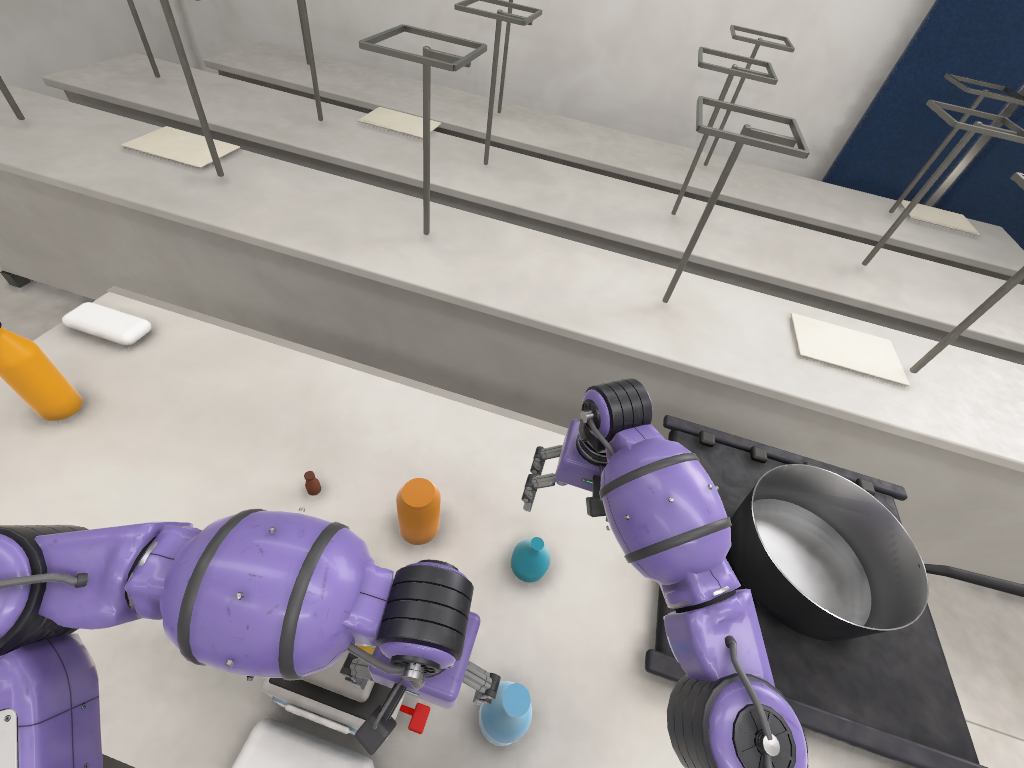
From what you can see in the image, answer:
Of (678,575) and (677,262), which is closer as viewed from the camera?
(678,575)

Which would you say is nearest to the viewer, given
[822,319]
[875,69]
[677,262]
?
[822,319]

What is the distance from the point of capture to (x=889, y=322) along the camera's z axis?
6.378 ft

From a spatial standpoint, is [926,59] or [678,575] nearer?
[678,575]

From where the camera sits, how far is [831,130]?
9.165 ft

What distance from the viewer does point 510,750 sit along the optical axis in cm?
68.2

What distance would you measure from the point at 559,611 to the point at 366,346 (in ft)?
4.558

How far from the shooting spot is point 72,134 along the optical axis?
6.210ft

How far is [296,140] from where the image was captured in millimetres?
2132

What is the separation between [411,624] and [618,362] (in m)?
1.335

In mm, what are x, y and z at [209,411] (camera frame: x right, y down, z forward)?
(-648, 59, 996)

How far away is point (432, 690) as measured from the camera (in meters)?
0.428

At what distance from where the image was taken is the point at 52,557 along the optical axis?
1.190 feet

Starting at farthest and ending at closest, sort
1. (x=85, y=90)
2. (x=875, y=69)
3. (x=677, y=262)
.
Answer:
(x=875, y=69) > (x=85, y=90) > (x=677, y=262)

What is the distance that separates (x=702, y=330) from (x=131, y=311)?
5.437 ft

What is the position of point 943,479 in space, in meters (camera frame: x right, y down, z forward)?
(1.437, 0.318, 1.548)

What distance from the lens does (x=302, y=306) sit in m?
1.838

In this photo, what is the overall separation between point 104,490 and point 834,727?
1.299 m

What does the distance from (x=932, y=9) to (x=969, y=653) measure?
2850 mm

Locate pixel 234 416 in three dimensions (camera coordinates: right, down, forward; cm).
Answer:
(-59.5, 7.0, 99.6)

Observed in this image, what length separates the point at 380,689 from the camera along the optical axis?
2.064ft

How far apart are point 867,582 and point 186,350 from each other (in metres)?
1.539

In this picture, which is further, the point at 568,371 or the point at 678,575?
the point at 568,371
